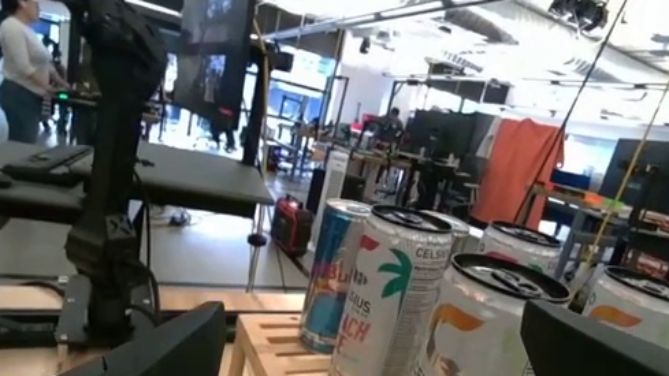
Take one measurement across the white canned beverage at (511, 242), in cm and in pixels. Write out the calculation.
Actual size ≈ 5.3 cm
Edges: (484, 234), (557, 257)
Size in pixels = √((557 - 484)² + (257 - 234)²) = 77 px
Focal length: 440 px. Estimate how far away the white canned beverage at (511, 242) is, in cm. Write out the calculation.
Distance from the camera = focal length × actual size / size in pixels = 440 × 5.3 / 77 = 30.3 cm
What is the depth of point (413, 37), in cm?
532.4
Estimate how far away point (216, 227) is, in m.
3.920
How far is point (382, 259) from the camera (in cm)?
27.3
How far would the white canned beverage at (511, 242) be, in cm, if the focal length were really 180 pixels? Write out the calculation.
Distance from the camera = focal length × actual size / size in pixels = 180 × 5.3 / 77 = 12.4 cm
